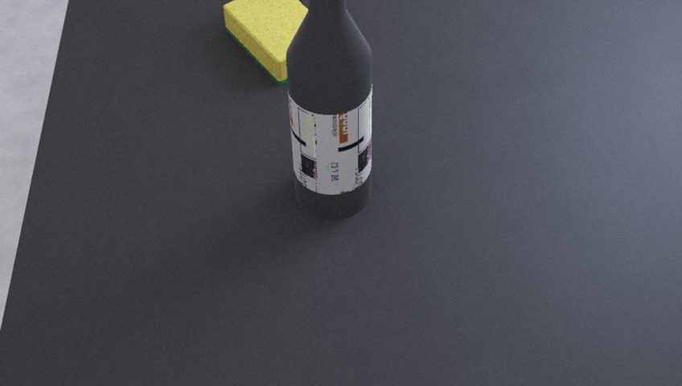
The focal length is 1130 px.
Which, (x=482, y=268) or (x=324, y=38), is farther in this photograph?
(x=482, y=268)

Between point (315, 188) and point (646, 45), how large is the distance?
44.1 centimetres

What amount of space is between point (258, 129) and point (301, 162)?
0.466ft

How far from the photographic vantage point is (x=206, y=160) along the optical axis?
3.840 ft

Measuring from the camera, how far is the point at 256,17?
1.25m

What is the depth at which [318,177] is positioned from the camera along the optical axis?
3.511ft

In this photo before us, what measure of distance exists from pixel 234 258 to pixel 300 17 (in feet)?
1.02

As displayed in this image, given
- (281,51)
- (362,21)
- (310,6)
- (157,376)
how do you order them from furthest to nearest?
(362,21) → (281,51) → (157,376) → (310,6)

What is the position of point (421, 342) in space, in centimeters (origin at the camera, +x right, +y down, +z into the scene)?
(7.2, 13.6, 102.5)

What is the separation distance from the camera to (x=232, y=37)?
128.6 cm

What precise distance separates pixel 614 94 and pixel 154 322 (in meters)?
0.55

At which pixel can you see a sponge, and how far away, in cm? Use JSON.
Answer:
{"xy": [265, 30], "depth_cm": 123.8}

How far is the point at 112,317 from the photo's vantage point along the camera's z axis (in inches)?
41.28

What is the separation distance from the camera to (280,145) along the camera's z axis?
3.879 feet

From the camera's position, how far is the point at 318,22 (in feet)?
3.12

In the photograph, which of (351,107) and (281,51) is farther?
(281,51)

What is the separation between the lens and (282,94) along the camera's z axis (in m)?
1.23

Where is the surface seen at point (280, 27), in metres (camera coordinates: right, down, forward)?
(-0.067, -0.181, 1.241)
